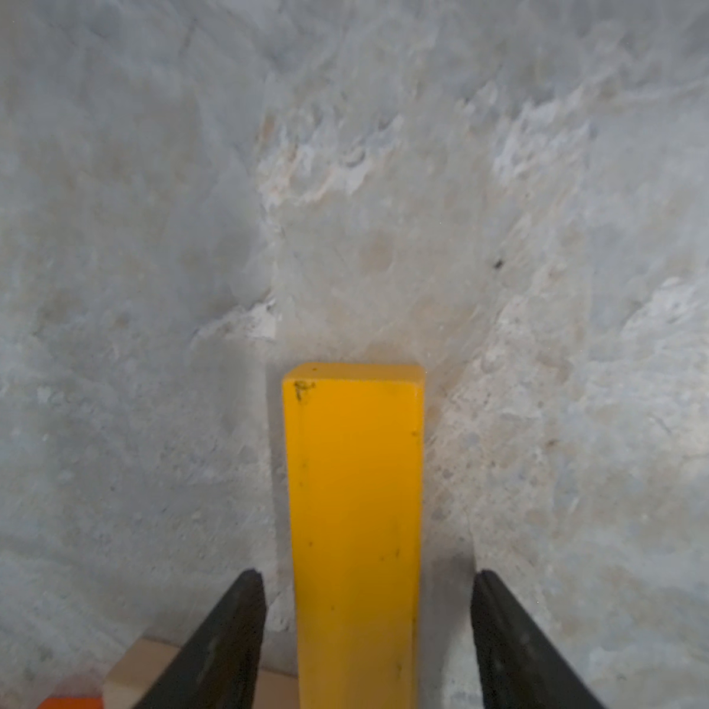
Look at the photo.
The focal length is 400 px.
What's the left-right and up-down distance between where the gripper is pointing and the tan block seen at column 148, row 658?
a) right: 6.6 centimetres / down: 3.9 centimetres
b) left: 6.6 centimetres / up: 3.9 centimetres
c) right: 6.6 centimetres / up: 3.9 centimetres
d) left: 6.6 centimetres / down: 3.9 centimetres
d
Up or down in the image to point at the yellow block seen at column 352, row 407?
a) up
b) down
a
From the fingertips, how far forward (along the gripper axis) is the tan block seen at column 148, row 658? Report lengths in cm.
0.6 centimetres.
How much left-right adjustment before the fingers are lined up with the yellow block seen at column 352, row 407? Report lengths in cm.
Left: 0.4 centimetres.
